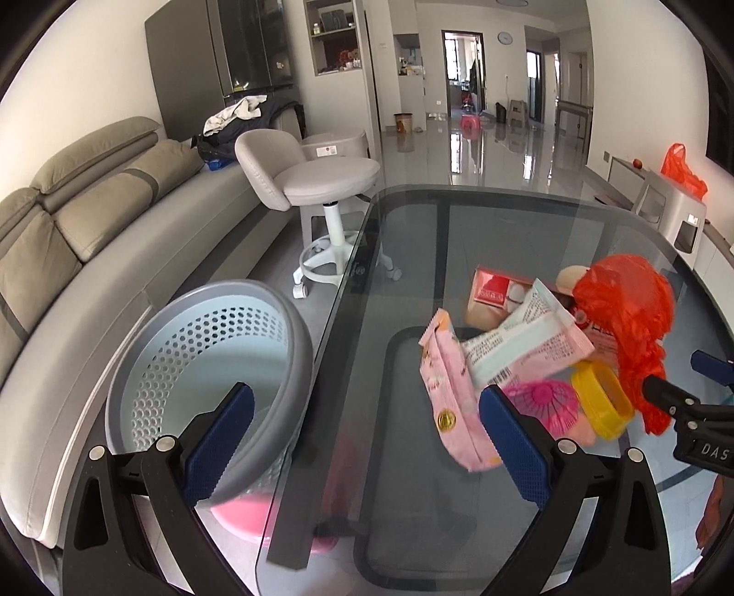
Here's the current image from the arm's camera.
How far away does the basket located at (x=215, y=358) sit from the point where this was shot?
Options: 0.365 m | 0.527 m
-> 0.365 m
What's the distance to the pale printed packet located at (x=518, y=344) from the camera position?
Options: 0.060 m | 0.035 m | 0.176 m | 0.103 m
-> 0.176 m
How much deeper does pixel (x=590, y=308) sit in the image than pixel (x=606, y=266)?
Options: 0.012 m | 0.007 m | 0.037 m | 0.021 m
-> 0.037 m
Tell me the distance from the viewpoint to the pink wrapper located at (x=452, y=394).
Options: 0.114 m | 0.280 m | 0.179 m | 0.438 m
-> 0.179 m
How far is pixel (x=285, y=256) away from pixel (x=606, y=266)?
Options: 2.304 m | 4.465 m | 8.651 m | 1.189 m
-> 1.189 m
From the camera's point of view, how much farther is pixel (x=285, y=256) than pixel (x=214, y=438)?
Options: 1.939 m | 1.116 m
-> 1.116 m
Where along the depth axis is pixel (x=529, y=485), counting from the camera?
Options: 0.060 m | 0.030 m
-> 0.060 m
